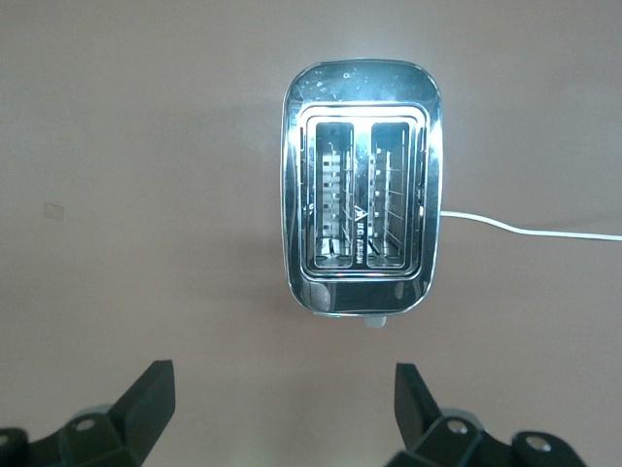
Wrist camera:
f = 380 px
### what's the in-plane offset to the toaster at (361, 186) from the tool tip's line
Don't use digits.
Two inches to the right / three inches up

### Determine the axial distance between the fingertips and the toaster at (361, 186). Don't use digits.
Eight inches

